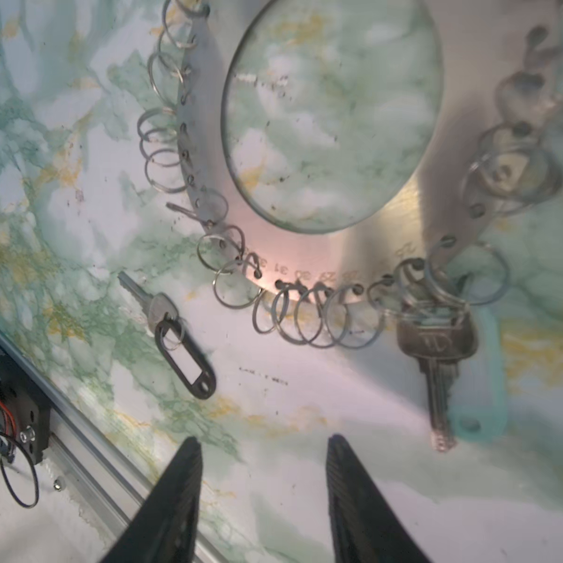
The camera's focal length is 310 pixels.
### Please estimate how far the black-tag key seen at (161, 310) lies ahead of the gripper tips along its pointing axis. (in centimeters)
Roughly 9.2 centimeters.

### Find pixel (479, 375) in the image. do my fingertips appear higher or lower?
The fingertips are lower in the image.

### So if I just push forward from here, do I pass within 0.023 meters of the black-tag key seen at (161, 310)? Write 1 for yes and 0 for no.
0

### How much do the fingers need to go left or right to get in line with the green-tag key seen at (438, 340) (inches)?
2.5 inches right, roughly.

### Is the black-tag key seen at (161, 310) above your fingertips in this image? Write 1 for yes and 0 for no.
1.

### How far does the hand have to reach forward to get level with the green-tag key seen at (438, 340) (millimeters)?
Roughly 28 millimeters.

